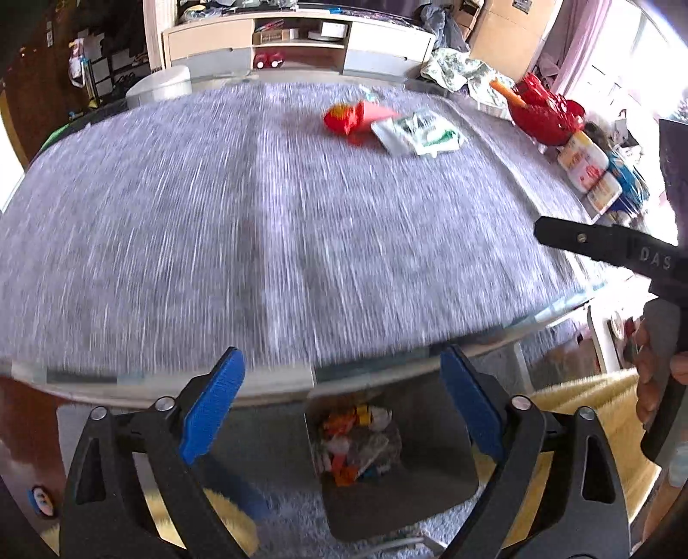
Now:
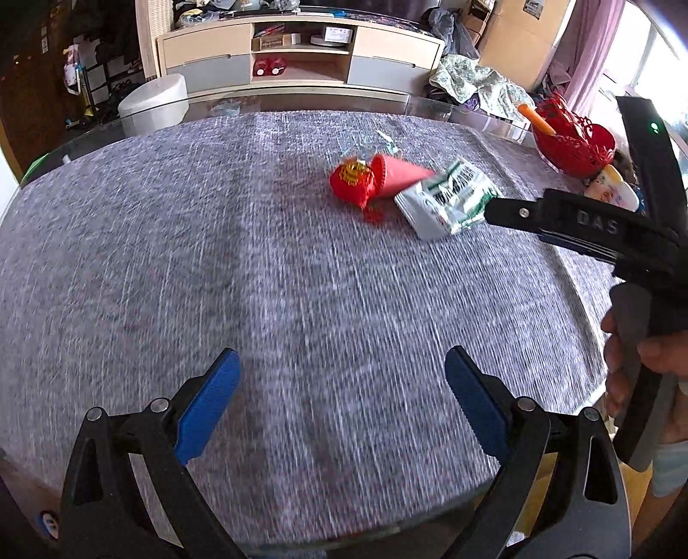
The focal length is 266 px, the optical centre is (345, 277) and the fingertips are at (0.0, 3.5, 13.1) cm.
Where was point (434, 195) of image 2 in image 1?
[402, 127]
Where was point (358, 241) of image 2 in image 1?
[344, 153]
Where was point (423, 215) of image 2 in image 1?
[393, 139]
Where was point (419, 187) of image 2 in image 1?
[390, 121]
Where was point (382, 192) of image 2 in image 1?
[362, 125]
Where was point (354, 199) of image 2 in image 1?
[341, 129]
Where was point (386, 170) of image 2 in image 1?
[364, 109]
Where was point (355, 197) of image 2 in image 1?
[342, 127]
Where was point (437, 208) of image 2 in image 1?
[405, 135]
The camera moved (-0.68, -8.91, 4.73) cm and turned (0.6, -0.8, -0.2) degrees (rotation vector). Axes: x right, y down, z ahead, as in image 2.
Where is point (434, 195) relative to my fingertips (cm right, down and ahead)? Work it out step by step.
In image 1: (402, 127)
Lens distortion: too large to triangulate
Depth: about 19.5 cm
Right of the camera: about 7.1 cm
Down from the camera: about -6.5 cm
Offset = (right, down, depth) - fingertips = (7.1, -6.5, 19.5) - (0.0, 3.5, 13.1) = (7.1, -10.0, 6.4) cm
Would the fingertips close on that exact spot? no
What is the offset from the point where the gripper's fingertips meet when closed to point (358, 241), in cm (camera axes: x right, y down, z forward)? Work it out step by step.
In image 1: (344, 153)
Lens distortion: too large to triangulate
Depth: about 18.9 cm
Right of the camera = (x - centre x) * depth / focal length = (358 - 345) * 18.9 / 266 = 0.9 cm
Down from the camera = (y - centre y) * depth / focal length = (241 - 277) * 18.9 / 266 = -2.6 cm
Offset = (right, down, depth) - fingertips = (0.9, -2.6, 18.9) - (0.0, 3.5, 13.1) = (0.9, -6.1, 5.8) cm
Would the fingertips close on that exact spot? no
